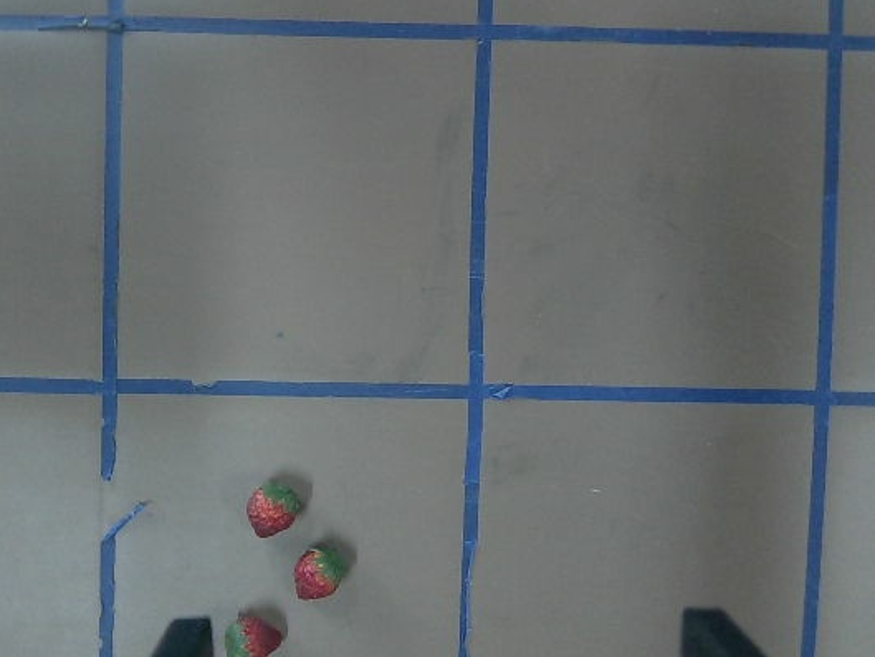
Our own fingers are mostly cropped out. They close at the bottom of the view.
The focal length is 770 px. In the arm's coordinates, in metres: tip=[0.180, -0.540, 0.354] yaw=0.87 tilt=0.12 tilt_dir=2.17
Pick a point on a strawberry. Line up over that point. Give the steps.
Strawberry: at (273, 505)
Where the gripper would land: (392, 450)
Offset right in the picture ≈ -0.077 m
Offset up in the picture ≈ -0.031 m
Picture right, in the arm's axes = (cos(yaw), sin(yaw)) = (cos(0.87), sin(0.87)) = (0.645, 0.764)
Picture up, in the arm's axes = (-sin(yaw), cos(yaw)) = (-0.764, 0.645)
Move = offset right · picture right + offset up · picture up = -0.077 · (0.645, 0.764) + (-0.031) · (-0.764, 0.645) = (-0.026, -0.079) m
Target = tip + move = (0.180, -0.540) + (-0.026, -0.079) = (0.154, -0.619) m
Distance to move = √((-0.026)² + (-0.079)²) = 0.083 m
Lined up already (within 0.02 m)? 0.083 ≥ 0.02, so no
